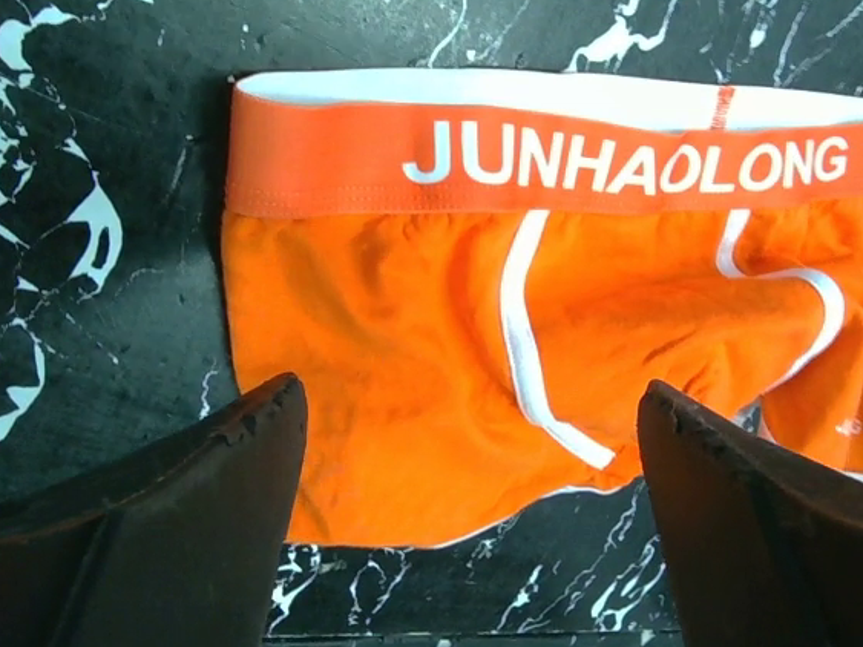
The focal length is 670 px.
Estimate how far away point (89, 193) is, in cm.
15.8
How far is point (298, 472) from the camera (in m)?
0.145
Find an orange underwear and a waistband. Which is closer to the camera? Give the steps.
Orange underwear: at (521, 243), depth ~ 21.0 cm
Waistband: at (354, 140), depth ~ 17.4 cm
Comparison: 17.4 < 21.0
Answer: waistband
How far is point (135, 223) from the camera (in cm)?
16.6
